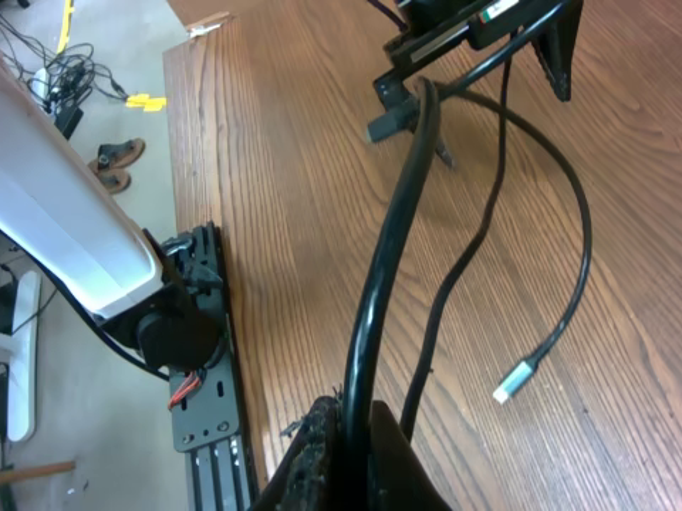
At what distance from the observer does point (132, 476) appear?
1.391 meters

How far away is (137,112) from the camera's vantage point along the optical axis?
225.7 cm

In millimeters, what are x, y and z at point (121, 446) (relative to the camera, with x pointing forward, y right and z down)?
(1446, -675, 589)

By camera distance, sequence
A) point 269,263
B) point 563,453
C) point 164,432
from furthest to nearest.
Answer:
point 164,432 → point 269,263 → point 563,453

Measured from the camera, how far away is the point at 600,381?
1.222ft

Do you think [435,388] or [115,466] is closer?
[435,388]

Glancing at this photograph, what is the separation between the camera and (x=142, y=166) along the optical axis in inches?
81.17

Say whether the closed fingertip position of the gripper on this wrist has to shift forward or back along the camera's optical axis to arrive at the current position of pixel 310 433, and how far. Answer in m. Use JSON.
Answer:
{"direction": "back", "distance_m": 0.020}

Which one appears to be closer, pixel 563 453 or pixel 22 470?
pixel 563 453

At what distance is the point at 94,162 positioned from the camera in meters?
2.171

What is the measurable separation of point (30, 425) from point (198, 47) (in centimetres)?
146.2

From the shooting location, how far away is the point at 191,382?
45.8cm

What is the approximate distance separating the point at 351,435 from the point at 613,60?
0.582 metres

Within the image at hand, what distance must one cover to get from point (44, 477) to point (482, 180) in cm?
166.9

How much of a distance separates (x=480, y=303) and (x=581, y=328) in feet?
0.294

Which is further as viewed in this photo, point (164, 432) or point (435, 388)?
point (164, 432)

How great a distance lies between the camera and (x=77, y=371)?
163.1 cm

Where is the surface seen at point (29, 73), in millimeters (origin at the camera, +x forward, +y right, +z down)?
(2767, -1829, -1074)

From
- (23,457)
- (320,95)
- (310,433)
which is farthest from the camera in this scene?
(23,457)

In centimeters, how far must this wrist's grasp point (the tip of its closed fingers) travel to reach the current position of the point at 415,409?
33.7

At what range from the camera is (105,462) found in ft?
4.734

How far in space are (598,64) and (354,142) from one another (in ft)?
0.964

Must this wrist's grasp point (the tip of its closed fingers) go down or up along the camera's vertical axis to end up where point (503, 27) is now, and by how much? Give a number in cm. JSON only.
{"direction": "up", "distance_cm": 17.9}

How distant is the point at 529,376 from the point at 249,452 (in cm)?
26.7

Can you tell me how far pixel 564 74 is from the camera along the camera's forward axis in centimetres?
31.5

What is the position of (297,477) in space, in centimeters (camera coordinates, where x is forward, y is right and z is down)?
(6.2, -0.6, 3.0)

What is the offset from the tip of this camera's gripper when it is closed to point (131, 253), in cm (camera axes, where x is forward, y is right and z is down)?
(23.6, -15.1, -3.6)
